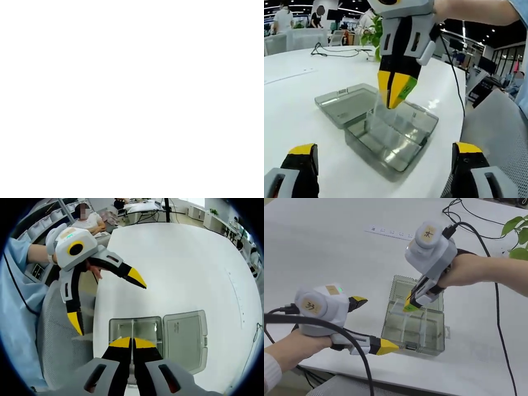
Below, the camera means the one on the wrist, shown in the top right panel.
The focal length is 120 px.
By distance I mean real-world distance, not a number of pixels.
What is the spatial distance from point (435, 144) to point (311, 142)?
0.249m

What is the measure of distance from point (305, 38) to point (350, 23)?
4.674 meters

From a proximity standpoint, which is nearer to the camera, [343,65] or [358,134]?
[358,134]

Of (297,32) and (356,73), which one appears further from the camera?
(297,32)

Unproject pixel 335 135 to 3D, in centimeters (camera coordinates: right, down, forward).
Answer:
(-11.1, 7.1, 19.8)

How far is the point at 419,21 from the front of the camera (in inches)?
4.82

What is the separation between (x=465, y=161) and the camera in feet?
0.236

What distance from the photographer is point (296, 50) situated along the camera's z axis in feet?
2.262

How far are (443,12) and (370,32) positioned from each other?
60.1 cm

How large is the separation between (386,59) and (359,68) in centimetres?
43.6

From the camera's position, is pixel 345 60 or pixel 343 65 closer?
pixel 343 65

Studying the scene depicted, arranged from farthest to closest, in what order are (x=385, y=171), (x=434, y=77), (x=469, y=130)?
(x=434, y=77), (x=469, y=130), (x=385, y=171)

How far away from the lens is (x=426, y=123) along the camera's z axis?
0.261 meters

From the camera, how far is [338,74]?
0.434 m

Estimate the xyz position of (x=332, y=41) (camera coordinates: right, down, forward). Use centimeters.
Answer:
(-147.0, -135.2, 228.8)

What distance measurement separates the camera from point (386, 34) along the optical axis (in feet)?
0.498

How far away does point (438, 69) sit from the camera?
3.368 ft

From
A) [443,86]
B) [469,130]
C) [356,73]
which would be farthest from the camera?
[443,86]

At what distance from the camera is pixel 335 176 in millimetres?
132

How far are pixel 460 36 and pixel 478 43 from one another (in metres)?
0.915

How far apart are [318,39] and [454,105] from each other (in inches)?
47.86

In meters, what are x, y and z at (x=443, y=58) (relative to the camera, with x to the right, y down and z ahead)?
(2.127, -1.739, 4.688)

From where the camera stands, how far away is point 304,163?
5.6 cm
